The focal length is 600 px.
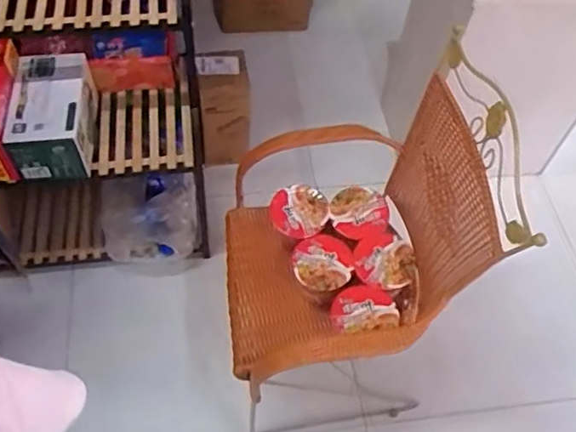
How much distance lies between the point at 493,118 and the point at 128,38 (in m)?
0.90

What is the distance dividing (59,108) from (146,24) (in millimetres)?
280

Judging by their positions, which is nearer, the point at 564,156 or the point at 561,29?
the point at 561,29

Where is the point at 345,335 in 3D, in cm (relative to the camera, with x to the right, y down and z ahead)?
(10.3, 21.3, 106.6)

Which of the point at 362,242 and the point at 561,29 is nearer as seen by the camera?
the point at 362,242

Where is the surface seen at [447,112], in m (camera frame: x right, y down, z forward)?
(0.297, -0.192, 1.116)

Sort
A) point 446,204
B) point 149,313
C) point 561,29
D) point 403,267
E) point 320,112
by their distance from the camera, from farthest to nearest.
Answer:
point 320,112, point 149,313, point 561,29, point 403,267, point 446,204

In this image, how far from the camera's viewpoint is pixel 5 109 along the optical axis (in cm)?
134.1

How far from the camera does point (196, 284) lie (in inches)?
70.63

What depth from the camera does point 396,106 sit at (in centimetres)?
228.2

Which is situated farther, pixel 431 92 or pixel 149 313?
pixel 149 313

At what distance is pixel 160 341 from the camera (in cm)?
175.2

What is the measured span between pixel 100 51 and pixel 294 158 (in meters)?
0.80

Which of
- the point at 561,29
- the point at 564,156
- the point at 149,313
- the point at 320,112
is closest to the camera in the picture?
the point at 561,29

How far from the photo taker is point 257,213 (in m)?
1.42

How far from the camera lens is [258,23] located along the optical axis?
7.650 feet

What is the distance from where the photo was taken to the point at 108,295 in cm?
177.8

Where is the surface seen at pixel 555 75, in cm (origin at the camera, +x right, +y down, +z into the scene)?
(75.5, -39.8, 170.1)

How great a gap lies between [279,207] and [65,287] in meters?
0.81

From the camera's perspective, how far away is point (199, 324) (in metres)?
1.75

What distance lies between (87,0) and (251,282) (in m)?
0.77

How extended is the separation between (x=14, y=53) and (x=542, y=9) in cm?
130.9

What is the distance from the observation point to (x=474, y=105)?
40.89 inches
